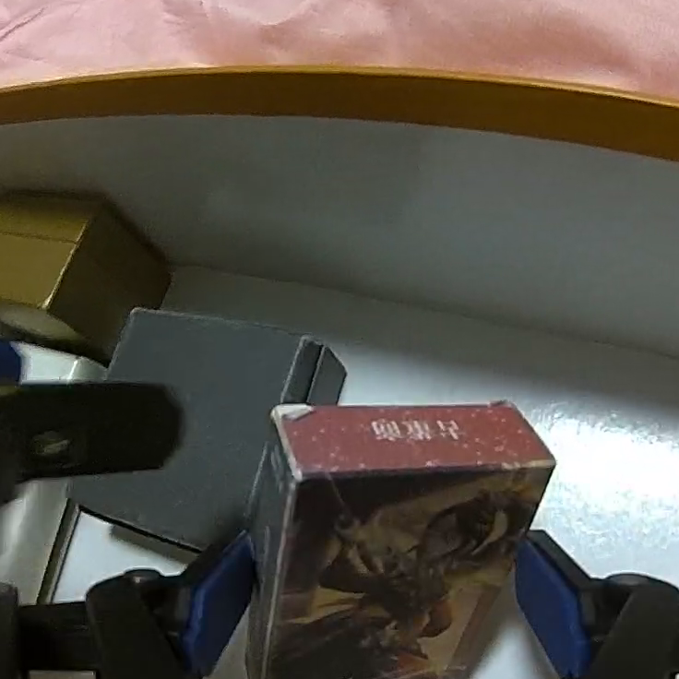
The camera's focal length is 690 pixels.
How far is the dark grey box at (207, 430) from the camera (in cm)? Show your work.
Actual size ≈ 7.4 cm
Edges: (170, 542), (244, 322)
Apparent size = √((244 − 170)² + (542 − 322)²) = 232 px
Depth = focal length × actual size ÷ apparent size = 690 × 7.4 ÷ 232 = 22.0 cm
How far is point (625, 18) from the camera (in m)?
0.24
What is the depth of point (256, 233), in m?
0.23
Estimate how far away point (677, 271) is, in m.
0.17
